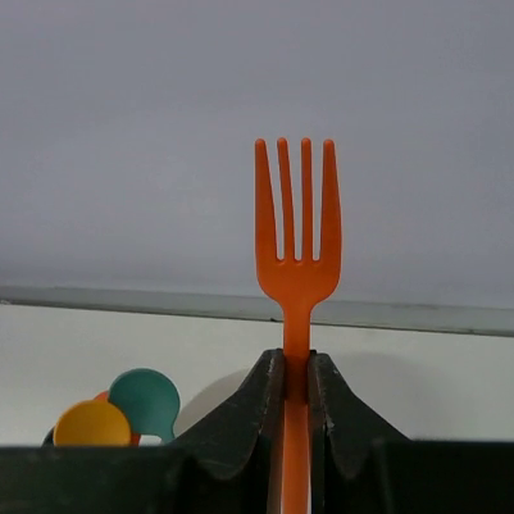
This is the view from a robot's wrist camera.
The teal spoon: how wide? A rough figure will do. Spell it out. four centimetres
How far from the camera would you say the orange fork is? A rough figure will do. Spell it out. fourteen centimetres
